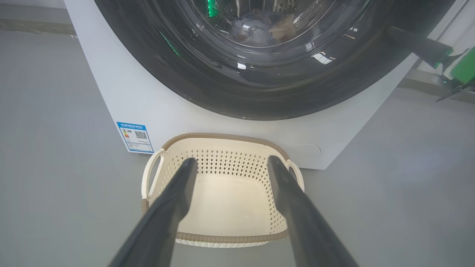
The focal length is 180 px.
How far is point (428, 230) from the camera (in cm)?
45.5
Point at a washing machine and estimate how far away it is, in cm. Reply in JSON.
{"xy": [230, 80], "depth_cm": 30.2}
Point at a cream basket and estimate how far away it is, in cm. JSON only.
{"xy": [233, 219], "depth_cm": 42.3}
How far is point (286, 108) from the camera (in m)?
0.323
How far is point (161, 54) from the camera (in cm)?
27.2
